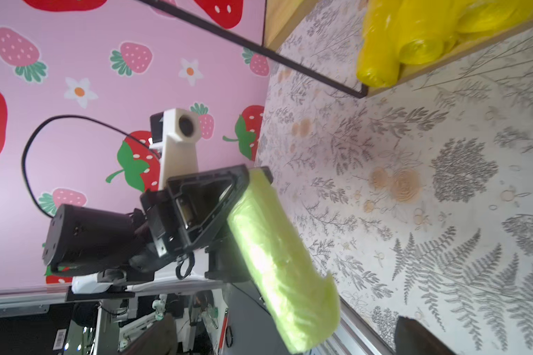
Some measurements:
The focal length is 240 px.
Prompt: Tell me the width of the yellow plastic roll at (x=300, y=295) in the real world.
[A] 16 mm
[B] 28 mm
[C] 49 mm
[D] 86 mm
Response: [C] 49 mm

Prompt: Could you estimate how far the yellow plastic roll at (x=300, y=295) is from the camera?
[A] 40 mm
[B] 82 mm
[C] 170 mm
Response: [C] 170 mm

